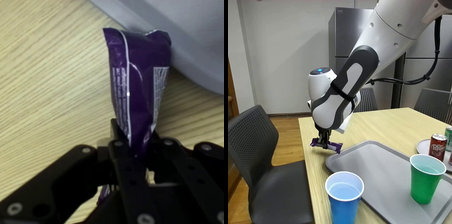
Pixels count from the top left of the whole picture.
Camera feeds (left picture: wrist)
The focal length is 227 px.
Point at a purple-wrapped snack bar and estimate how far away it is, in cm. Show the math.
Pixel: (141, 80)
Edges: (111, 94), (164, 87)
Size in pixels = sqrt((164 - 111)^2 + (94 - 87)^2) = 53 px
True size ≈ 3.1 cm
Depth = focal length * true size / size in pixels = 227 * 3.1 / 53 = 13.3 cm
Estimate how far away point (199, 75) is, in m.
0.15
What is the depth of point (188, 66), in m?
0.15
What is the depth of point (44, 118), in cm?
22.3
